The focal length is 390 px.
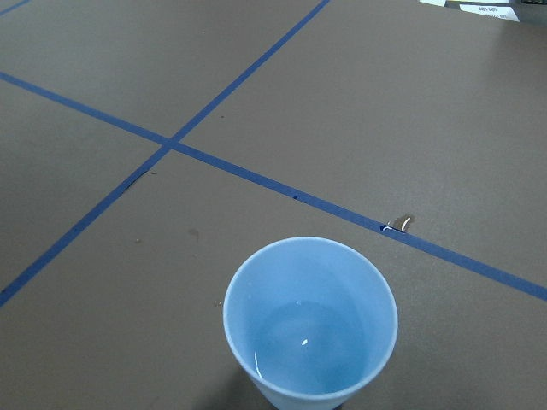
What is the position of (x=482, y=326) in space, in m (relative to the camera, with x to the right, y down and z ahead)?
(0.135, 0.080, 0.255)

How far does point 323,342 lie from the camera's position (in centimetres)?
24.1

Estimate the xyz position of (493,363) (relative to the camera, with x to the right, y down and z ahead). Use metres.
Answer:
(0.134, 0.098, 0.240)

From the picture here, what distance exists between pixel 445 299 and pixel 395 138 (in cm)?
16.3

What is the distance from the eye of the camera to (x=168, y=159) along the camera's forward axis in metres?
0.361

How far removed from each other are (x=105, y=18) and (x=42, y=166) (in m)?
0.287

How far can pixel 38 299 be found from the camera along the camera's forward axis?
0.275 m

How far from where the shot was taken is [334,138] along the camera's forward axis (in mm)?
373

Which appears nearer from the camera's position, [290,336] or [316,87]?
[290,336]

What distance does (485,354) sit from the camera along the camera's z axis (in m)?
0.244

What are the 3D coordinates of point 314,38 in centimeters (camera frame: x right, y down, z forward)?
(5.0, -20.5, 49.0)

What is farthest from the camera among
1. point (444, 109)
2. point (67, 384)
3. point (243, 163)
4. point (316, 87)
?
point (316, 87)

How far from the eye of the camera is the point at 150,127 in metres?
0.390

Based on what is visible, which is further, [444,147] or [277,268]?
[444,147]

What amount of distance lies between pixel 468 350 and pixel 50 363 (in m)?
0.262

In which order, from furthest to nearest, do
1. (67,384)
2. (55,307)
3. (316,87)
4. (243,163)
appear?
(316,87) > (243,163) > (55,307) > (67,384)

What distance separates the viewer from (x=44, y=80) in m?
0.449

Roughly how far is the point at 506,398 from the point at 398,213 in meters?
0.141

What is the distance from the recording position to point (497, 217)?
1.015ft

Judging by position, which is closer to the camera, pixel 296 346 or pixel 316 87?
pixel 296 346

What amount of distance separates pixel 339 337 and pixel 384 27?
41.7cm

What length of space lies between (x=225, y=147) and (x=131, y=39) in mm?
246

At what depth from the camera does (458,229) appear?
0.995 feet
